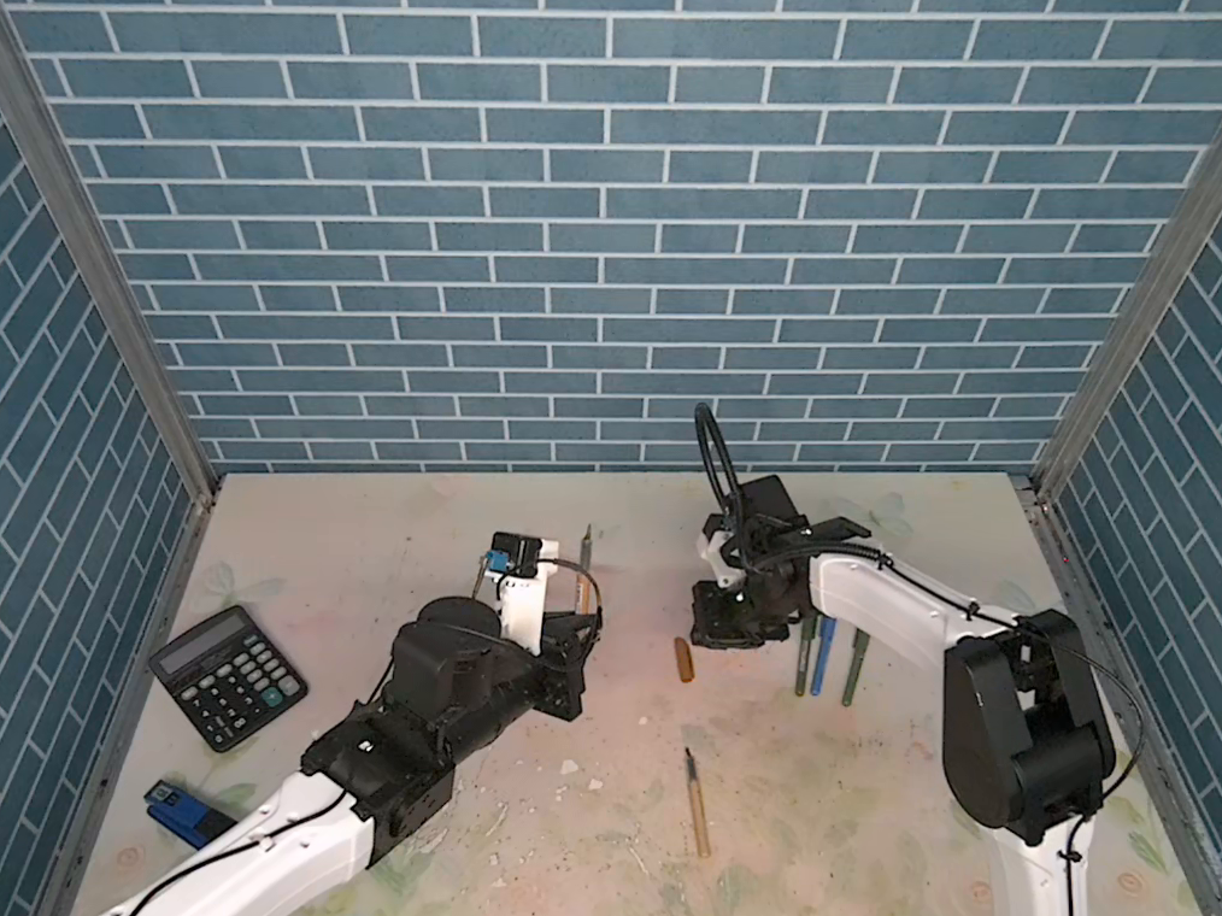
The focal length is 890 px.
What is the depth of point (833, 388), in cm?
114.9
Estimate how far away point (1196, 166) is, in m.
0.933
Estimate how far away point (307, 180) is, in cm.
93.9
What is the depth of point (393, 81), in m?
0.860
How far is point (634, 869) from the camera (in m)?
0.892
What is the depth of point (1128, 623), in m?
1.107
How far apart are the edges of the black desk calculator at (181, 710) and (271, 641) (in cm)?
12.0
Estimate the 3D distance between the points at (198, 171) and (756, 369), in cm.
67.3
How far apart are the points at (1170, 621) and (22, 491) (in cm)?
124.9
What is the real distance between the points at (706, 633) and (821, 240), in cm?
46.3
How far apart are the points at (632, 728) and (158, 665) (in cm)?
53.9
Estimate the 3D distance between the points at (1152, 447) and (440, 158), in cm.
88.3
